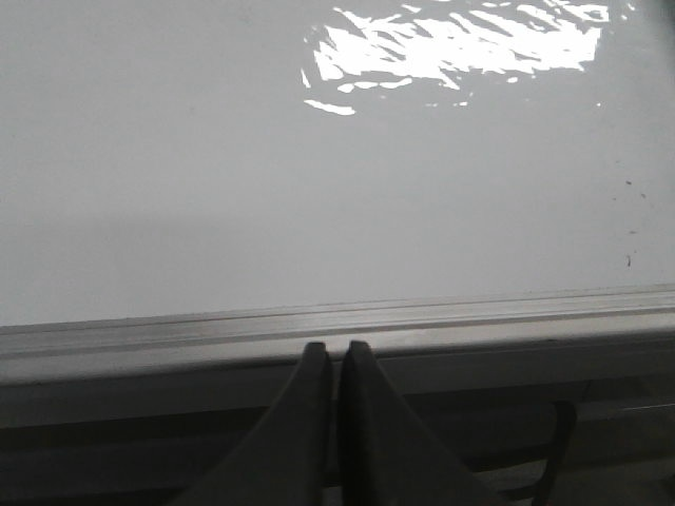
What depth does the camera see pixel (400, 222) at?
(A) 34 inches (B) 74 inches (C) 16 inches (D) 7 inches
Answer: (D)
Distance from pixel (437, 433) to pixel (187, 47)?
(A) 7 inches (B) 2 inches (C) 12 inches (D) 4 inches
Answer: (A)
Say whether pixel (437, 433) is located less than 3 inches from the camera that shot this.
(A) Yes (B) No
Answer: (B)
Give me the depth of pixel (187, 47).
(A) 8 inches (B) 16 inches (C) 4 inches
Answer: (A)
